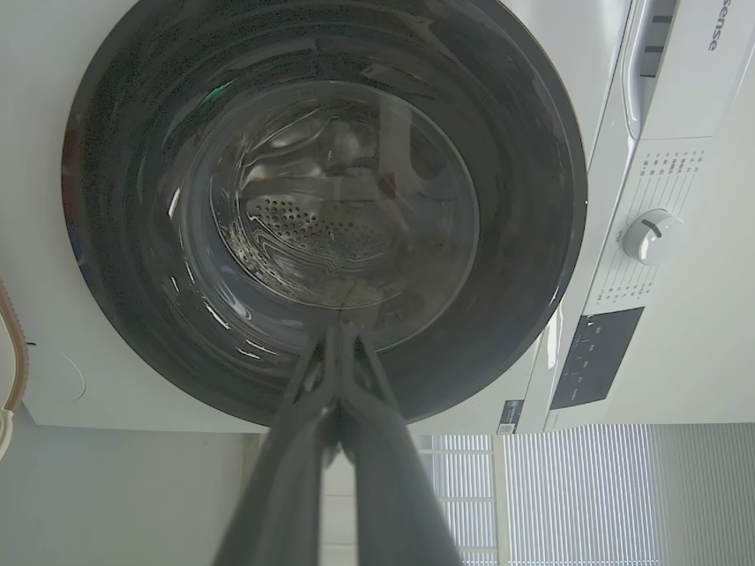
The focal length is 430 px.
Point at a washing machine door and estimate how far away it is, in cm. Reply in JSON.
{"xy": [545, 220], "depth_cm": 41.1}
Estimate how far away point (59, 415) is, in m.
0.623
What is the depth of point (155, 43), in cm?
33.9
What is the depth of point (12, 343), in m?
0.459
